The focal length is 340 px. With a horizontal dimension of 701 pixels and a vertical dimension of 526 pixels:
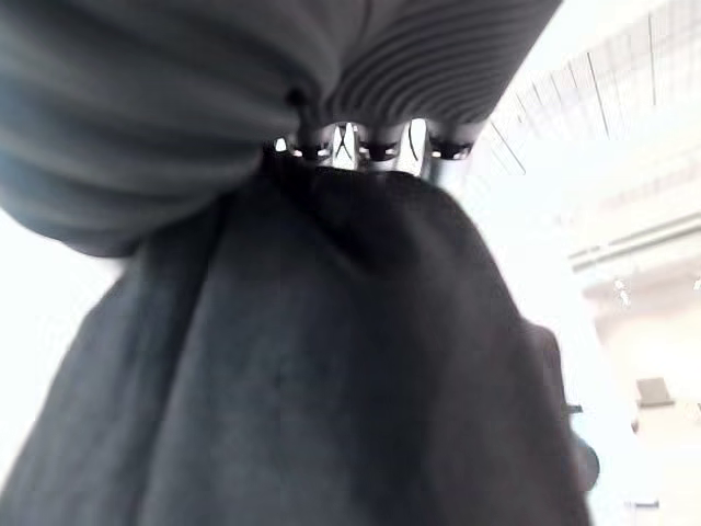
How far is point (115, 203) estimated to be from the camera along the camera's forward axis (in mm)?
63

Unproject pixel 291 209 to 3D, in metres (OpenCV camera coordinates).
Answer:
(-0.009, -0.015, 0.073)

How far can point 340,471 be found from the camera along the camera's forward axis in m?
0.054

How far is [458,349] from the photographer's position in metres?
0.065

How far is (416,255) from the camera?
0.230 feet

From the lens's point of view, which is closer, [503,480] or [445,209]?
[503,480]

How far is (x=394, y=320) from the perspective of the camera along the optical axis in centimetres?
6.5

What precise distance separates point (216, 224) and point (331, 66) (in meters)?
0.037

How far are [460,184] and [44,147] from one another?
11.1 cm

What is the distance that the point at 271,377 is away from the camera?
6.0 centimetres

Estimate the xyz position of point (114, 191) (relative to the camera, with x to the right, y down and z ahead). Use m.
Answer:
(-0.038, -0.016, 0.061)

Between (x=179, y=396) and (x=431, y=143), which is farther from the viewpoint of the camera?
(x=431, y=143)

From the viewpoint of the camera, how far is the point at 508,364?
0.067 meters

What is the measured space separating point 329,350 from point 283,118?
4.2 cm

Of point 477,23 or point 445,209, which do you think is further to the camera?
point 445,209

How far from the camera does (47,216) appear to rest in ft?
0.207

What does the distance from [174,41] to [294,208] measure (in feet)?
0.117

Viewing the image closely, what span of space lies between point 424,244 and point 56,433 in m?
0.077

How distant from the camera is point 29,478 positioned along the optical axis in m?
0.060

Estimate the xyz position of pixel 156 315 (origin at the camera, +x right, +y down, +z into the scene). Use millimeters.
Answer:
(-33, 7, 64)

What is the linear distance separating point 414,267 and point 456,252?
1.1 centimetres
